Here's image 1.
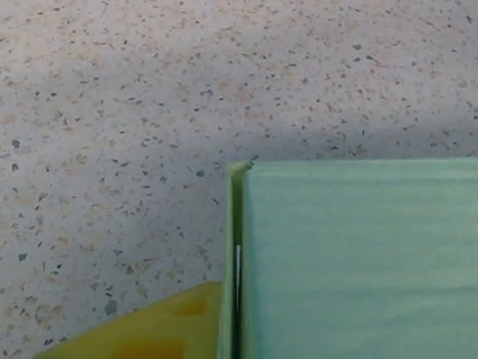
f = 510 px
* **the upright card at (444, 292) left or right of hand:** Right
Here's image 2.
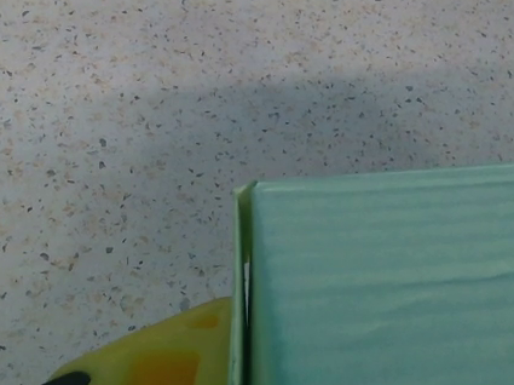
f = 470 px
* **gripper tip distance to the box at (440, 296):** 1.8 in
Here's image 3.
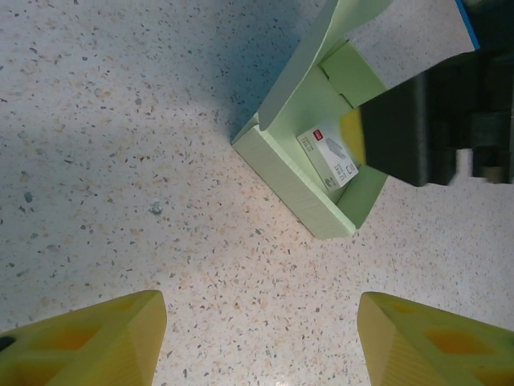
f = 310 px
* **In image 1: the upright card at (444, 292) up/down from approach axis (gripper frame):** 1.2 in up
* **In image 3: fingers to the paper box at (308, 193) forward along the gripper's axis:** 4.7 in
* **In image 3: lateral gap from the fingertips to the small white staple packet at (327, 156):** 2.1 in right
